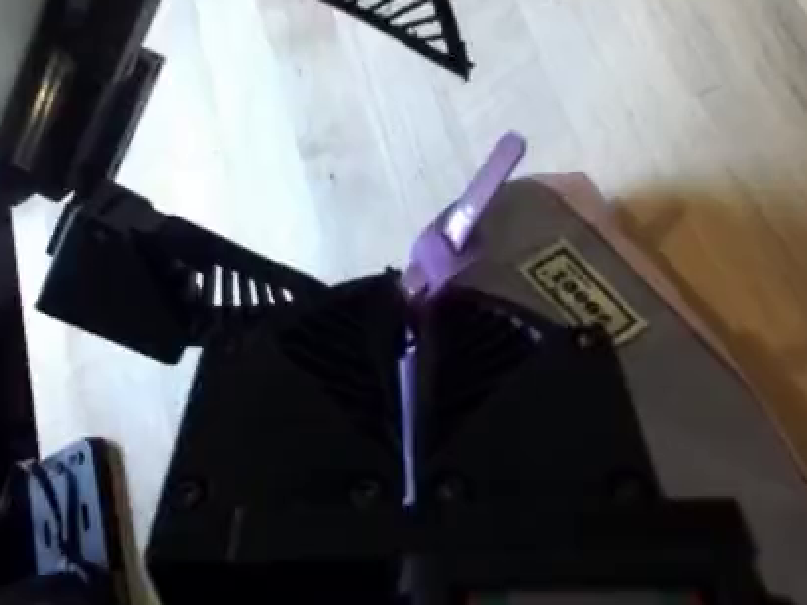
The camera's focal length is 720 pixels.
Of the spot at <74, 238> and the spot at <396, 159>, the spot at <396, 159> is lower.
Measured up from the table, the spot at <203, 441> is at 210mm.
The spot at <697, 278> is 0mm above the table.
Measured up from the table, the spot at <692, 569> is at 196mm.
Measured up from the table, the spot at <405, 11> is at 85mm.
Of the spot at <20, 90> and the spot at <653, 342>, the spot at <653, 342> is lower.
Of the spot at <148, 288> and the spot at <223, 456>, the spot at <148, 288> is lower.
